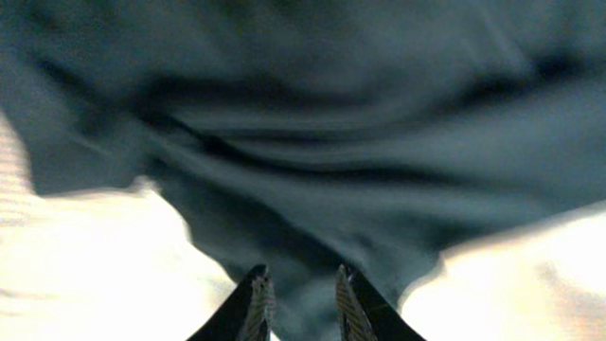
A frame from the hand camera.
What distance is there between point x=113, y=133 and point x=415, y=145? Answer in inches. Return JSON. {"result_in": 7.4}
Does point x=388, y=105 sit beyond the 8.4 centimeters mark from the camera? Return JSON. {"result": true}
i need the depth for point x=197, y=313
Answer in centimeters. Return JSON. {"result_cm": 23.8}
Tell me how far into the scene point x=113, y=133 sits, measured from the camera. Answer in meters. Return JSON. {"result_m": 0.183}
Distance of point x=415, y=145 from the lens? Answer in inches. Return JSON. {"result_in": 7.9}
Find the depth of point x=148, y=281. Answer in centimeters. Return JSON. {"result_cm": 22.4}
